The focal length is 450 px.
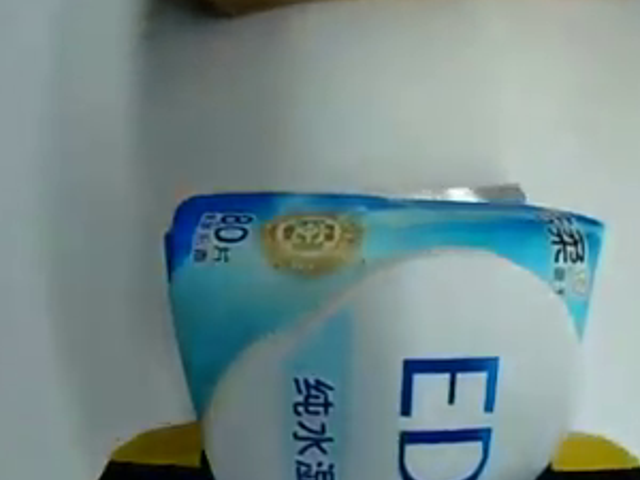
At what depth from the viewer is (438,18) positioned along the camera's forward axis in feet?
0.449

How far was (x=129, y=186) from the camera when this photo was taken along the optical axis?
0.476ft

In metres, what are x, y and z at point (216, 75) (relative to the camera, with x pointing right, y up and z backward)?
(-0.035, 0.055, -0.141)

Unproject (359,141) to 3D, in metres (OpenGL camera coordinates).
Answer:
(0.013, 0.031, -0.141)

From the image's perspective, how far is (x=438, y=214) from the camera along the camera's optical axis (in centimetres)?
7.6

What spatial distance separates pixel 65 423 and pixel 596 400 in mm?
217

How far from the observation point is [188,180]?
0.474 feet

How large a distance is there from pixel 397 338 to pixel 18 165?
158mm

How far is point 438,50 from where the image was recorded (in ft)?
0.452

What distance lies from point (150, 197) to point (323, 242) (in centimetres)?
9.3

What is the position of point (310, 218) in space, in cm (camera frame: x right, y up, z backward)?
(-0.2, 0.4, -7.8)

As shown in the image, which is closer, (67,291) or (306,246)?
(306,246)

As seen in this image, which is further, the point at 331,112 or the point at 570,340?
the point at 331,112

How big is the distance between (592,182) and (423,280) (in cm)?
11.1

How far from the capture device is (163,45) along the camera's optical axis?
0.140 metres

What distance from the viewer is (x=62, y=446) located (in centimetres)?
15.6

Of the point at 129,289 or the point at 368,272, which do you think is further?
the point at 129,289

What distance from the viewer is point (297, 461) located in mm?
73

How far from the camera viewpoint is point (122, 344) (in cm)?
15.0

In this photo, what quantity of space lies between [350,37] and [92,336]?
0.462 feet

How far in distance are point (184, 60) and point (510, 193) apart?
0.120 meters
